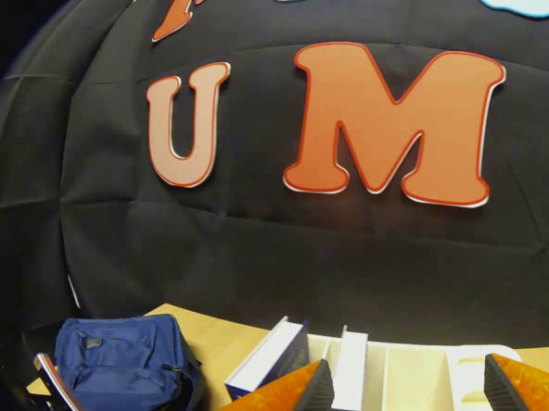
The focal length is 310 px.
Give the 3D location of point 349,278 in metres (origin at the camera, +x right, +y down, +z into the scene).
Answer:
(0.138, 0.158, 0.536)

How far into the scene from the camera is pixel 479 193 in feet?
1.267

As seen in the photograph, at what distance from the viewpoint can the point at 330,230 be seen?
0.523m

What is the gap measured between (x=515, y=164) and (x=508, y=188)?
1.90 inches

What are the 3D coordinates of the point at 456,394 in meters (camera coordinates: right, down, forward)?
(0.177, 0.241, 0.217)

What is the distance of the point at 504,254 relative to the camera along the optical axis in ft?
1.280

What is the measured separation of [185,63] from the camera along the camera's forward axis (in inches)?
23.27

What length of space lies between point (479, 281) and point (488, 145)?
0.286 metres

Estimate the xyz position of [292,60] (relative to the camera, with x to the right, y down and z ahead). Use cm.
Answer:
(0.5, -29.5, 48.4)

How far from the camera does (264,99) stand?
1.707 feet

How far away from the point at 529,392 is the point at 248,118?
571 millimetres

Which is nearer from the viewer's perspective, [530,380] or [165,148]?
[530,380]

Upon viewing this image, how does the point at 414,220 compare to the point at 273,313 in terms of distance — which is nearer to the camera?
the point at 414,220

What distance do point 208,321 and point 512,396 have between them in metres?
0.754

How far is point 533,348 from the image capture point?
1.281 feet

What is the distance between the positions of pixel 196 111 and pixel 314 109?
268 mm

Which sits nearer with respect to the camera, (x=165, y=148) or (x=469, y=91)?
(x=469, y=91)

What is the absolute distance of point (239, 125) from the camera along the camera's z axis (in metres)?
0.553

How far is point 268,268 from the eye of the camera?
0.611 m

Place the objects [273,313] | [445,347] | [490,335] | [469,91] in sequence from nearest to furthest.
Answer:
1. [445,347]
2. [469,91]
3. [490,335]
4. [273,313]

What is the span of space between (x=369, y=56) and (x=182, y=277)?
69.0 cm

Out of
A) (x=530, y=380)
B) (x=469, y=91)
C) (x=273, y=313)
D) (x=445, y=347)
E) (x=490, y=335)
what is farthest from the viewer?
(x=273, y=313)

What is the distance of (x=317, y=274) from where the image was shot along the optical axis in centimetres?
56.4
